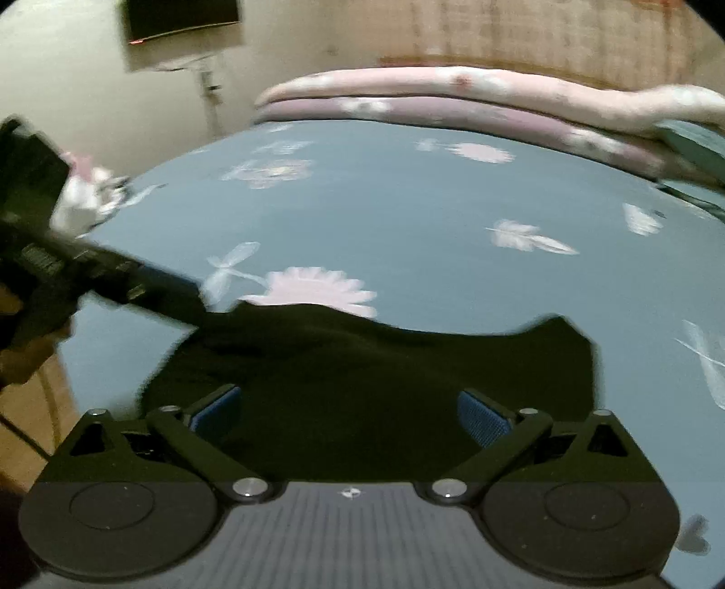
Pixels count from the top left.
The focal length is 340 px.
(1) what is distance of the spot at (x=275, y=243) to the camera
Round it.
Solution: Depth: 45 centimetres.
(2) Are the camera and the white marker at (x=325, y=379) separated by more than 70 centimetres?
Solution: This photo doesn't show any white marker.
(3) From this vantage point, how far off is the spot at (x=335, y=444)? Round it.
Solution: It's roughly 20 centimetres from the lens.
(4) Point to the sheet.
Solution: (x=408, y=217)
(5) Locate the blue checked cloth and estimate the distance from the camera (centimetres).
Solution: This photo doesn't show any blue checked cloth.
